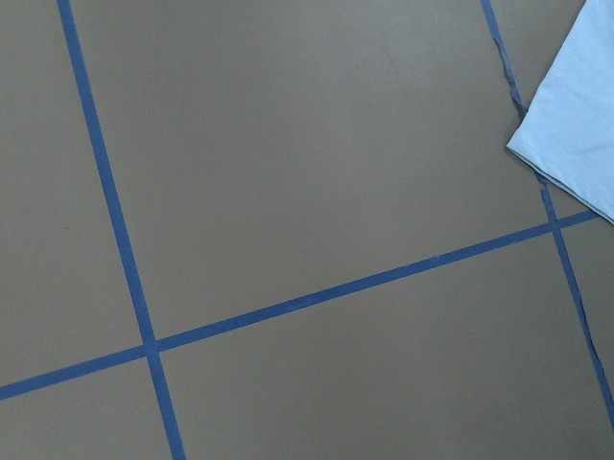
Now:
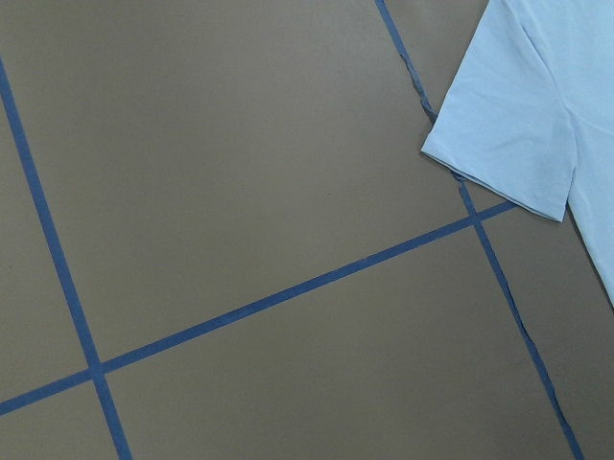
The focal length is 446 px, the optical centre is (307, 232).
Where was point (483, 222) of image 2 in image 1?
[562, 230]
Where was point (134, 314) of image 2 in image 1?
[194, 292]
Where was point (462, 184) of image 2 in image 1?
[545, 187]
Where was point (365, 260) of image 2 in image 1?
[437, 258]
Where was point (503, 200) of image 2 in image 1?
[585, 209]
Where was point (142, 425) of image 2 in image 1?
[194, 410]
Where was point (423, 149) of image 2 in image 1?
[509, 144]
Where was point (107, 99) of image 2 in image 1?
[181, 56]
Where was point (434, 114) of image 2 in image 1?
[523, 108]
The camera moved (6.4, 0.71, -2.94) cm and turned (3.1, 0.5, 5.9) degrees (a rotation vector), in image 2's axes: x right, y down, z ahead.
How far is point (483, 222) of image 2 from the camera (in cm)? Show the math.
Same point in image 1: (562, 230)
Lens distortion: small
Corrected for the turn = (562, 230) rotated by (-3.1, -0.5, -5.9) degrees = (556, 228)
Parallax in x = 556 - 483 = 73 px
Pixels from centre = 556 - 307 = 249 px
Depth = (focal length * move right - pixels from centre * move ahead) / parallax = (446 * 6.4 - 249 * (-2.94)) / 73 = (2854.4 - (-732.06)) / 73 = 3586.46 / 73 = 49.1 cm
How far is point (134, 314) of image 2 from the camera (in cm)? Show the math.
Same point in image 1: (194, 292)
Lens distortion: small
Corrected for the turn = (194, 292) rotated by (-3.1, -0.5, -5.9) degrees = (197, 329)
Parallax in x = 197 - 134 = 63 px
Pixels from centre = 197 - 307 = -110 px
Depth = (focal length * move right - pixels from centre * move ahead) / parallax = (446 * 6.4 - (-110) * (-2.94)) / 63 = (2854.4 - 323.4) / 63 = 2531 / 63 = 40.2 cm
